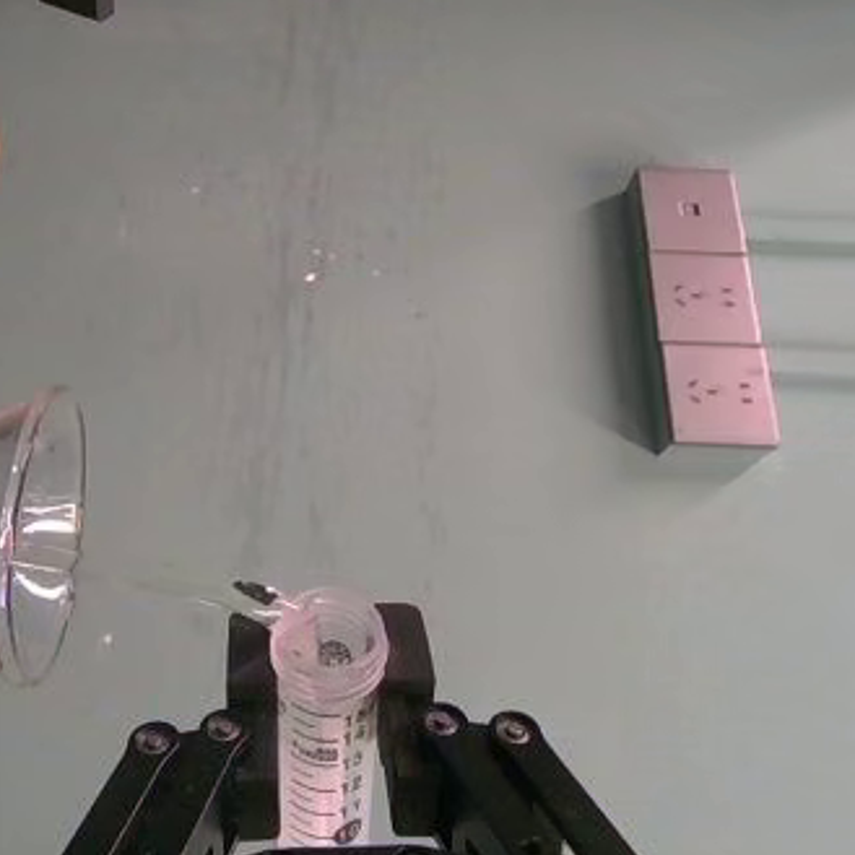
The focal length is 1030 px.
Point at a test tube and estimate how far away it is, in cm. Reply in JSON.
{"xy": [326, 635], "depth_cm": 14.9}
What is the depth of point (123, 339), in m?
0.832
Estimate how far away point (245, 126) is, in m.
0.924
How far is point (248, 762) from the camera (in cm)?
13.6
